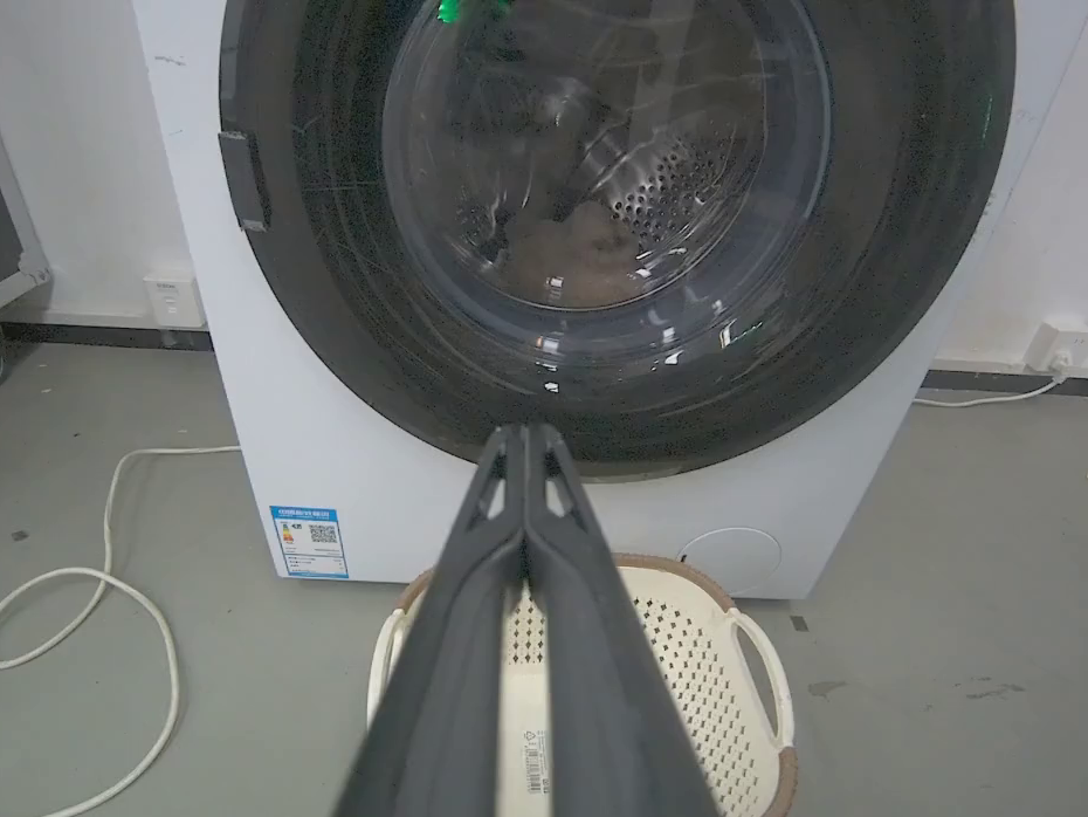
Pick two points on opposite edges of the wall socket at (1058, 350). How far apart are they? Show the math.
Actual span ~ 10.4 cm
Edge pixels: (1048, 371), (1075, 319)
Span in the image = sqrt((1075 - 1048)**2 + (371 - 319)**2) = 59 px
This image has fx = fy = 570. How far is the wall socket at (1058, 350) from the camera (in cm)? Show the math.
Depth = focal length * actual span / span in the image = 570 * 10.4 / 59 = 100.5 cm
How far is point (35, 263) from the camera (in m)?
0.955
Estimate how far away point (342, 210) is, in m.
0.390
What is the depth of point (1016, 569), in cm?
76.0
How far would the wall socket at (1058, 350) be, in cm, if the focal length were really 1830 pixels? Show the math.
Depth = focal length * actual span / span in the image = 1830 * 10.4 / 59 = 322.6 cm
